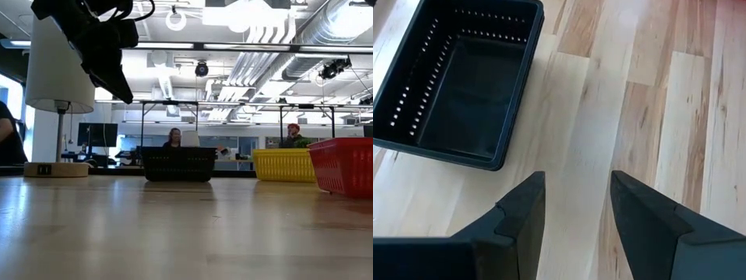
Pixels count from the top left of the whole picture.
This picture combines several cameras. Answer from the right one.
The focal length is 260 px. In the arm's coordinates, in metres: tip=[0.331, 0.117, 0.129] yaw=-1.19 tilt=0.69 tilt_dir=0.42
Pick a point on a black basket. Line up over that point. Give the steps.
Black basket: at (454, 75)
Spot straight below the gripper: (574, 211)
Gap right in the image ~ -0.128 m
Gap up in the image ~ 0.142 m
Image right, in the arm's axes = (cos(yaw), sin(yaw)) = (cos(-1.19), sin(-1.19)) = (0.372, -0.928)
Image up, in the arm's axes = (-sin(yaw), cos(yaw)) = (0.928, 0.372)
Move = gap right * image right + gap up * image up = -0.128 * (0.372, -0.928) + 0.142 * (0.928, 0.372) = (0.084, 0.172) m
New position = tip + move = (0.331, 0.117) + (0.084, 0.172) = (0.415, 0.289) m
Length of the move = sqrt(0.084**2 + 0.172**2) = 0.191 m
Lined up before the move (within 0.02 m)? 0.191 >= 0.02, so no
